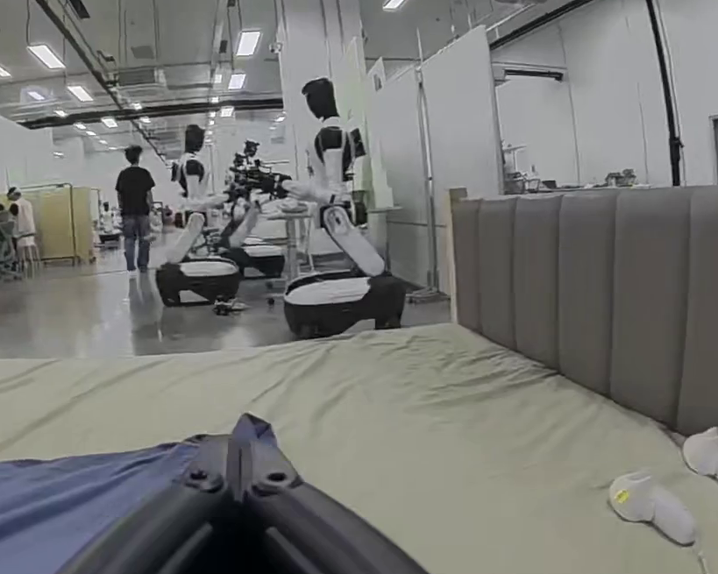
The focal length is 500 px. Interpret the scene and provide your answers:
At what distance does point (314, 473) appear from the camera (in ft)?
2.181

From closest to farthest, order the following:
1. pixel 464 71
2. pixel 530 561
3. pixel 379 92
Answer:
pixel 530 561 → pixel 464 71 → pixel 379 92

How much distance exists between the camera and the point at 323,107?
290.0 centimetres

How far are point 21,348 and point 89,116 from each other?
5557 millimetres

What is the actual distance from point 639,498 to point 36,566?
666 millimetres

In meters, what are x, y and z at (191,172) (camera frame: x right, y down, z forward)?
(-1.405, -0.976, 3.983)

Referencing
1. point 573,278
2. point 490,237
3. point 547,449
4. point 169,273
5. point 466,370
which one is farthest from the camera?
point 169,273

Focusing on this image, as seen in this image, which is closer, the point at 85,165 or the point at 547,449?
the point at 547,449

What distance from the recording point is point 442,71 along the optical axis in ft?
10.729

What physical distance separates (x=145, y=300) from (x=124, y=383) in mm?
3910

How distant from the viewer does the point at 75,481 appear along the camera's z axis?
0.581 metres

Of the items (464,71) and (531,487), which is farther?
(464,71)

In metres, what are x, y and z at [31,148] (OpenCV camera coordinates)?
(-5.506, -2.333, 6.952)

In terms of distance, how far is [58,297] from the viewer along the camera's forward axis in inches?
191.65

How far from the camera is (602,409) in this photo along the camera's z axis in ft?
2.584

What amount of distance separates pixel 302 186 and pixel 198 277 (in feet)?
5.800

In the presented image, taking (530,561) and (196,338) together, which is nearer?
(530,561)

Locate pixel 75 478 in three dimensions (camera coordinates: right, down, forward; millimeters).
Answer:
(-377, 280, 588)

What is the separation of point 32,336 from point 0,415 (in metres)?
3.165

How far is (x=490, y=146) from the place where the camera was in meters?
2.873

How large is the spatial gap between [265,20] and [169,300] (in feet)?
17.883

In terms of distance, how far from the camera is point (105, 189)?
738.3cm

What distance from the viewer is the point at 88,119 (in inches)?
278.88
